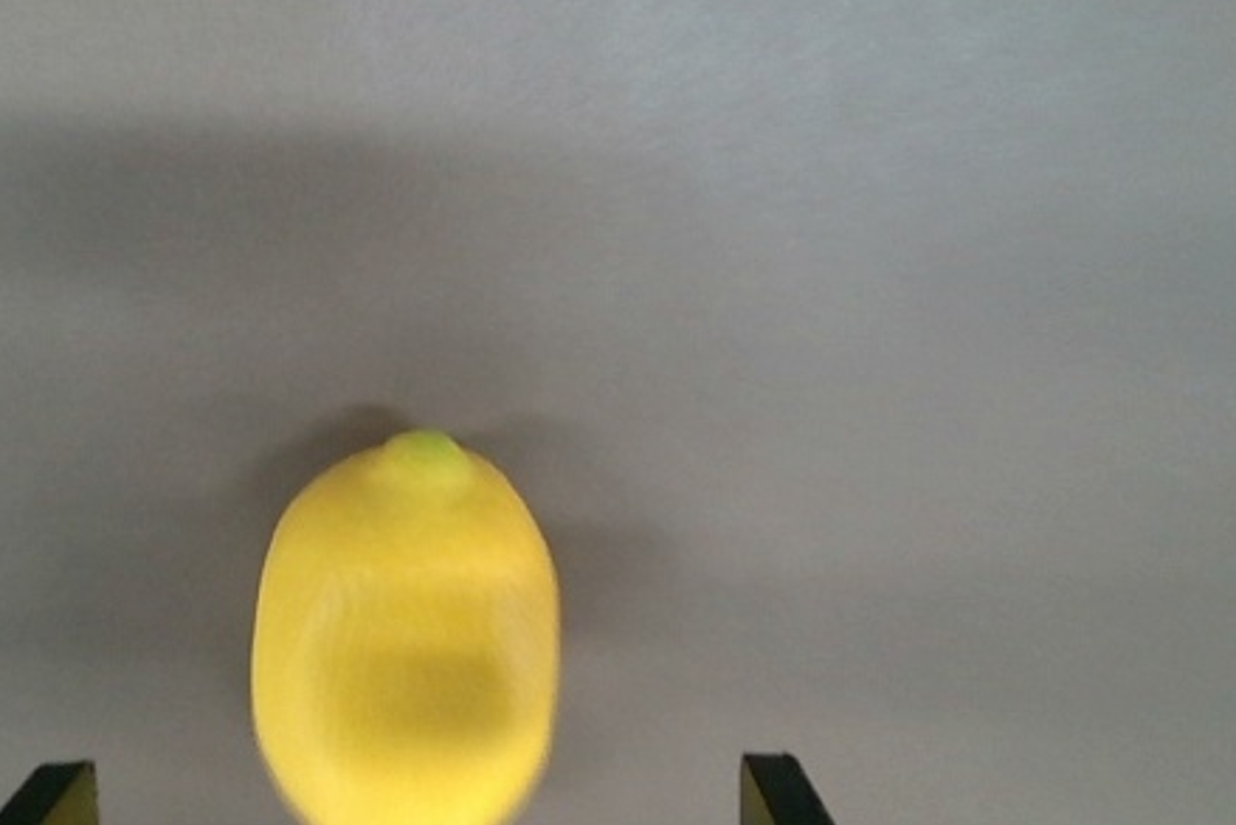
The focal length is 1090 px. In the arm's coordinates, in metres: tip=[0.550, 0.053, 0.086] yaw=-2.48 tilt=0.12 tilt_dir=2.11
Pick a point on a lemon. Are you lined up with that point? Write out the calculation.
Lemon: at (406, 629)
Going straight down, the gripper lands at: (432, 663)
Offset right in the image ~ -0.004 m
Offset up in the image ~ 0.006 m
Image right, in the arm's axes = (cos(yaw), sin(yaw)) = (cos(-2.48), sin(-2.48)) = (-0.789, -0.614)
Image up, in the arm's axes = (-sin(yaw), cos(yaw)) = (0.614, -0.789)
Move = offset right * image right + offset up * image up = -0.004 * (-0.789, -0.614) + 0.006 * (0.614, -0.789) = (0.007, -0.002) m
New position = tip + move = (0.550, 0.053) + (0.007, -0.002) = (0.557, 0.051) m
Distance to move = sqrt(0.007**2 + (-0.002)**2) = 0.007 m
Lined up (within 0.02 m)? 0.007 < 0.02, so yes
